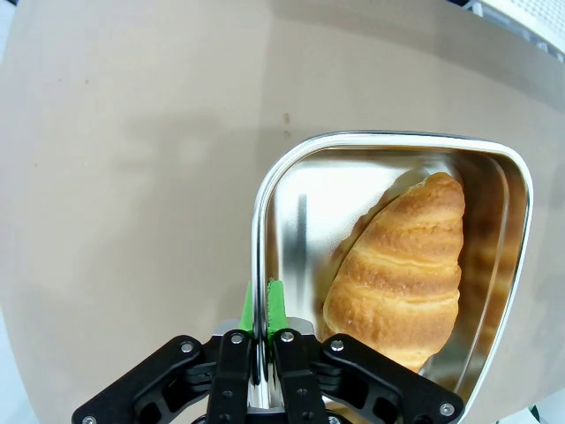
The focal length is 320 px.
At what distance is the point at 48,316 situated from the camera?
27.5 centimetres

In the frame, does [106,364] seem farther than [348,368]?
Yes

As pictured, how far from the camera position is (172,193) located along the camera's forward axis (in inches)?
10.62

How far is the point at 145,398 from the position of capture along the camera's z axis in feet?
0.264

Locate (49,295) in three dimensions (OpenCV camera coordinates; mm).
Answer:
(-237, 80, 271)

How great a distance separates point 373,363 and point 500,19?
1.386ft

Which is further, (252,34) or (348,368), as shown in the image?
(252,34)

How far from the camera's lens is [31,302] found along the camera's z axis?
0.887 feet

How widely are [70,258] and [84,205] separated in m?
0.056

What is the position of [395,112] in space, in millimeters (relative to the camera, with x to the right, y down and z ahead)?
(113, -100, 277)

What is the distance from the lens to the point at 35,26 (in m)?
0.227

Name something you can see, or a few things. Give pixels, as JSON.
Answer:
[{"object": "croissant", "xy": [405, 266]}, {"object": "tin wall", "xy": [296, 207]}]

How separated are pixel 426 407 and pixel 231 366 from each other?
6.0 cm

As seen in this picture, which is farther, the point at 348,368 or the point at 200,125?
the point at 200,125

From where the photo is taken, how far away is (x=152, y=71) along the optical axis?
25.2 cm

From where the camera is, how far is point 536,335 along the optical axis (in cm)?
34.1

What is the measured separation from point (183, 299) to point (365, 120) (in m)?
0.235

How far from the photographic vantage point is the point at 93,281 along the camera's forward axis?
0.274 m
